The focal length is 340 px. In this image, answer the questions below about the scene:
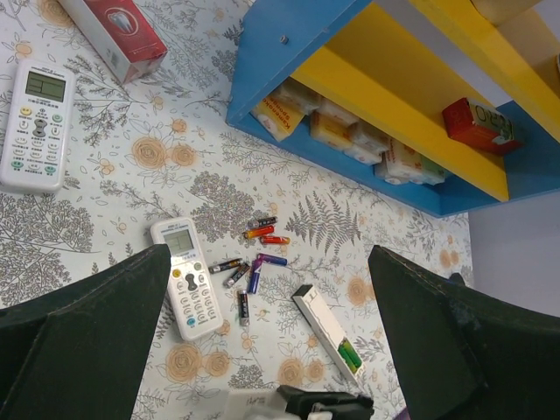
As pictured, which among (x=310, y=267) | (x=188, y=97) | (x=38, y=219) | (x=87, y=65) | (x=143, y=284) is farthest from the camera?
(x=310, y=267)

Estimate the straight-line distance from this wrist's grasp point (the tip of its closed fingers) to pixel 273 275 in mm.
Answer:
315

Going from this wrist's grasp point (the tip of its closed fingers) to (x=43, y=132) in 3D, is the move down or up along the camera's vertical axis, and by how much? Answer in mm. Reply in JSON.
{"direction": "up", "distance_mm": 94}

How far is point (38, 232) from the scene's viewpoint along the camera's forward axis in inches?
12.56

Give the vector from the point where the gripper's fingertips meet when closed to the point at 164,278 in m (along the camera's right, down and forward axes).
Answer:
(-0.045, 0.010, -0.004)

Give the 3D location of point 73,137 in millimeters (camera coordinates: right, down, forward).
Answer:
(-209, -79, 355)

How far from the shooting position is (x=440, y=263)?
0.693 metres

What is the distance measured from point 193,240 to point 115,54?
0.219 meters

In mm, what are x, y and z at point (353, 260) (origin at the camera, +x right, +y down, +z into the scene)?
(128, 76, 551)

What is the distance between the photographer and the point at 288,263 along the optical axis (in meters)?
0.476

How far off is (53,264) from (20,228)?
0.142ft

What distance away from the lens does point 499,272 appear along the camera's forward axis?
0.765 m

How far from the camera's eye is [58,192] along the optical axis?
335 millimetres

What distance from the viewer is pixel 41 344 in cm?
6.8

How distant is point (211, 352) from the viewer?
387mm

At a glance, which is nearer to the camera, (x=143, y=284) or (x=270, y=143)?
(x=143, y=284)

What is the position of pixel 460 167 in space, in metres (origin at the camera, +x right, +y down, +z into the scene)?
(0.290, -0.071, 0.527)

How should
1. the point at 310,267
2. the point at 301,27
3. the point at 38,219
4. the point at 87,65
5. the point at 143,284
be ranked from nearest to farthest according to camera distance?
the point at 143,284, the point at 38,219, the point at 301,27, the point at 87,65, the point at 310,267

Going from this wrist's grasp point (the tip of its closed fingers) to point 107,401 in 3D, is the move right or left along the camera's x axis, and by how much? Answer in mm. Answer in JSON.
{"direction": "left", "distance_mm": 45}

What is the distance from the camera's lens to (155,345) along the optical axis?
354 mm

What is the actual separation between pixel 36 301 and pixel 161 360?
304mm

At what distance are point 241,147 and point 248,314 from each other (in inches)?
8.75

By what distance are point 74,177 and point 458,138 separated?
529mm

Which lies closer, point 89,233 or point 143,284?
point 143,284

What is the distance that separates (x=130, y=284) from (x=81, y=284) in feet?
0.053

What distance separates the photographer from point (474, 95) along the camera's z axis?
2.037 feet

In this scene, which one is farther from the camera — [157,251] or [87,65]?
[87,65]
